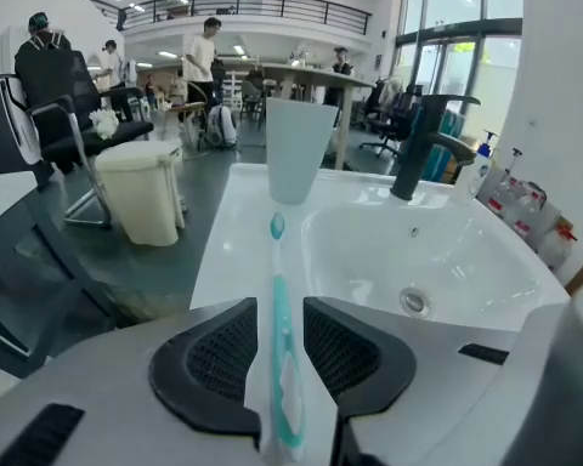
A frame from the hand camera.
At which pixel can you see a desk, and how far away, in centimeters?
(230, 251), 17.1 cm
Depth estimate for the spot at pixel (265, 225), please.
20.5 cm
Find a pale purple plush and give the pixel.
pale purple plush not visible
